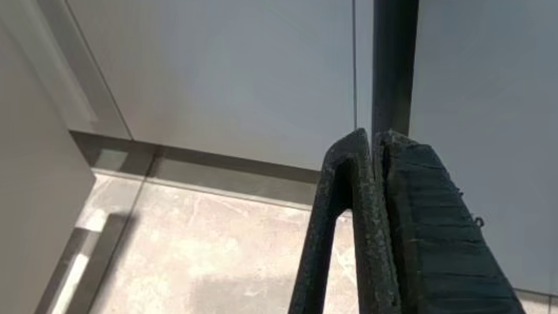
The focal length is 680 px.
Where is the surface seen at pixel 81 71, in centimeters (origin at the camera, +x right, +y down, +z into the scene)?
(-23.4, -10.1, 82.7)

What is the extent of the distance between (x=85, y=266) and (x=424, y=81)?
572mm

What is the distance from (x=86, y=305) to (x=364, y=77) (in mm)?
487

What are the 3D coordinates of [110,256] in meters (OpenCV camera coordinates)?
(-0.230, 0.137, 0.938)

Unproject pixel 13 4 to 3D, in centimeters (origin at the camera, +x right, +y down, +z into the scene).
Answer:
(-28.5, -16.3, 75.4)

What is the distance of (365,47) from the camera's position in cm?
66.9

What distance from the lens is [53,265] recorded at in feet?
2.80

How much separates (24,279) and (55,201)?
98 millimetres

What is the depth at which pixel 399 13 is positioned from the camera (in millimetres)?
557

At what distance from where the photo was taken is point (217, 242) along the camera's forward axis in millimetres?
934

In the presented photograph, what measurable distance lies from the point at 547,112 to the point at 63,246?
0.60 metres

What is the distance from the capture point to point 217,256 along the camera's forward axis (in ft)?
3.04

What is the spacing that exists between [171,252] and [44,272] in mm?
168

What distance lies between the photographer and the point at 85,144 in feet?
3.29

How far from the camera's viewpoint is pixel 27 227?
0.79 m

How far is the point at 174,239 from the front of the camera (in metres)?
0.94

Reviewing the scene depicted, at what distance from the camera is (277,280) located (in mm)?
903

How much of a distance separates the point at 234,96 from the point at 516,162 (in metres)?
0.33
